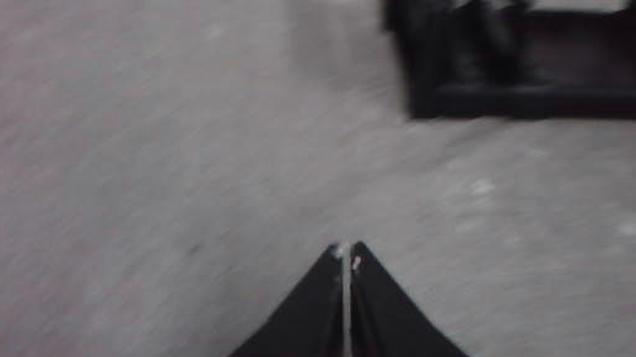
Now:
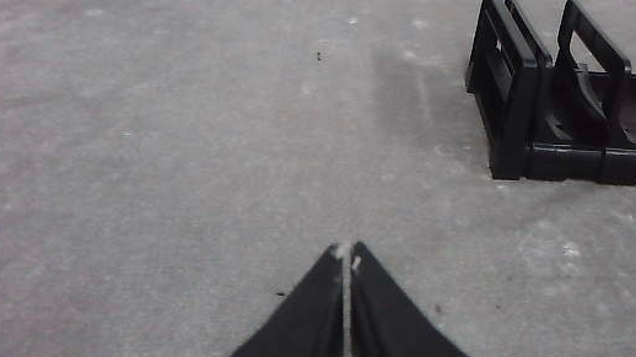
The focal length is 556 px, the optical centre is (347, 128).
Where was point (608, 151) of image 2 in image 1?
[518, 88]
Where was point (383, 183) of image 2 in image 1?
[300, 130]
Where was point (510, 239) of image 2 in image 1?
[425, 180]
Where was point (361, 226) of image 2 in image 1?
[278, 174]
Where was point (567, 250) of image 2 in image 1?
[480, 187]
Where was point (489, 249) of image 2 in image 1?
[406, 191]
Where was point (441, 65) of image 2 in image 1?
[355, 3]
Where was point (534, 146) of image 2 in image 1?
[448, 86]
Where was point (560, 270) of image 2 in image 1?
[473, 206]
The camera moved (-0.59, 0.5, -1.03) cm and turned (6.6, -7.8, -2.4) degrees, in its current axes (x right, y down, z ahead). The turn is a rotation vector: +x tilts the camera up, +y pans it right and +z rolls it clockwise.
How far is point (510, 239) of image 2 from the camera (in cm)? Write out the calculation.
Match in image 1: (425, 180)
Lens distortion: small
With the camera's turn undone = (425, 180) rotated by (-6.6, 7.8, 2.4) degrees = (503, 253)
Disparity in y = 253 − 239 = 14 px
Pixels from centre = 253 − 128 = 125 px
Depth = (focal length × move down − pixels from centre × move ahead) ÷ disparity = (556 × 0.5 − 125 × (-1.03)) ÷ 14 = (278 − (-128.75)) ÷ 14 = 406.75 ÷ 14 = 29.1 cm
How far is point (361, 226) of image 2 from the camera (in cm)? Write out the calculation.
Match in image 1: (278, 174)
Lens distortion: small
With the camera's turn undone = (278, 174) rotated by (-6.6, 7.8, 2.4) degrees = (350, 237)
Disparity in x = 350 − 361 = -11 px
Pixels from centre = 350 − 347 = 3 px
Depth = (focal length × move right − pixels from centre × move ahead) ÷ disparity = (556 × (-0.59) − 3 × (-1.03)) ÷ (-11) = (-328.04 − (-3.09)) ÷ (-11) = -324.95 ÷ (-11) = 29.5 cm
